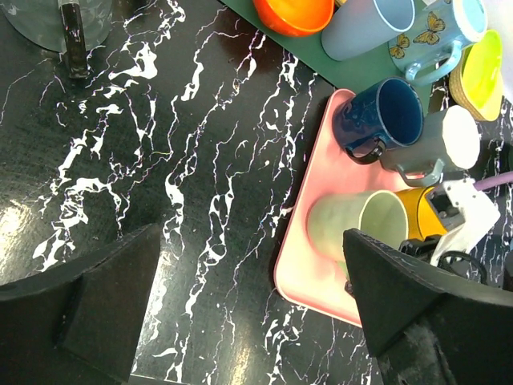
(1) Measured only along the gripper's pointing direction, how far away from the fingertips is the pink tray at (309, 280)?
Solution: Approximately 9.3 cm.
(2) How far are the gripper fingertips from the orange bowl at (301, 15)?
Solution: Approximately 35.2 cm.
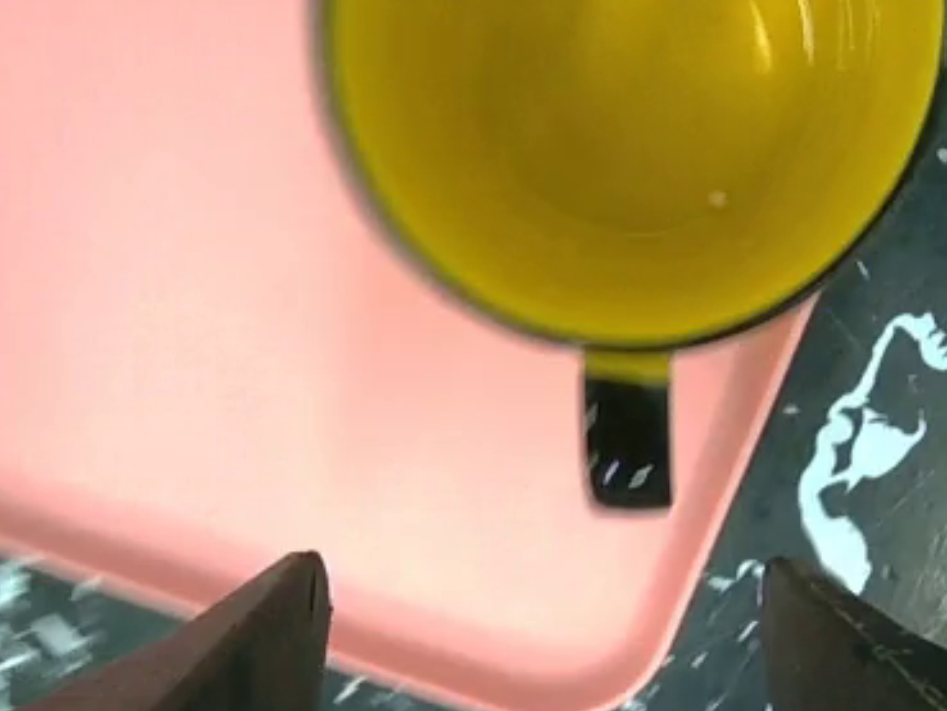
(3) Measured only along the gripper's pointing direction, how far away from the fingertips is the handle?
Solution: Approximately 2.9 cm.
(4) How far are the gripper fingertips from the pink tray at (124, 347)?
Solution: Approximately 15.0 cm.
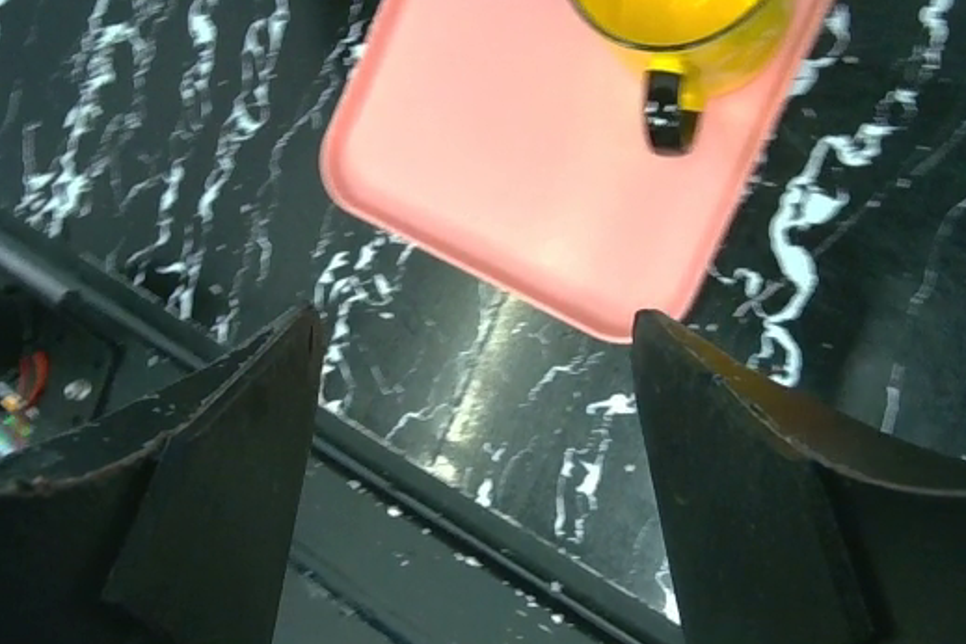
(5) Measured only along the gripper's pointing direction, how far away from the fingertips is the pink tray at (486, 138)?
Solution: Approximately 20.6 cm.
